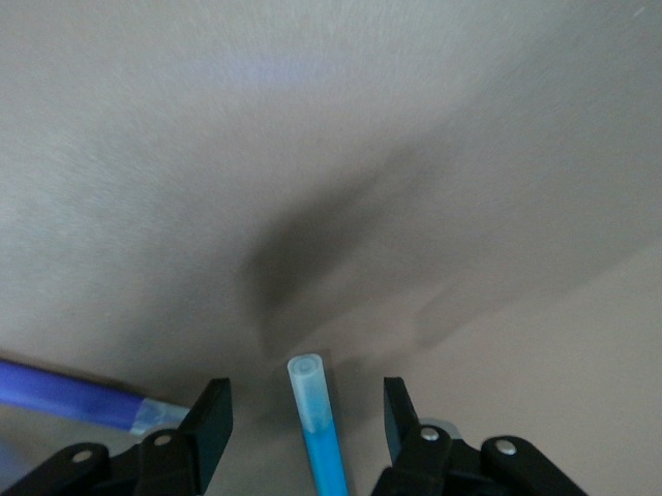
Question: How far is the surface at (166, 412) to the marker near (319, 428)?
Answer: 7.3 cm

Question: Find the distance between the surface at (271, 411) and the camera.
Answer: 19.5 cm

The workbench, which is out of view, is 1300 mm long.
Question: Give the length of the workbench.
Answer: 1300 mm

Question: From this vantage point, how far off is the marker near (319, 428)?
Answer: 18.3 cm

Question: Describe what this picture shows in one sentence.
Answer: A wrist-camera view shows two black gripper fingers over a plain greyish surface, with a light blue pen-like object between them and a darker blue one at the left.

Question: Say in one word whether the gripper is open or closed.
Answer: Open

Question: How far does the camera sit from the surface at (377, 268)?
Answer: 16.4 cm

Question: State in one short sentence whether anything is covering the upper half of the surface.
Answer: The upper half of the surface is bare apart from shadows.

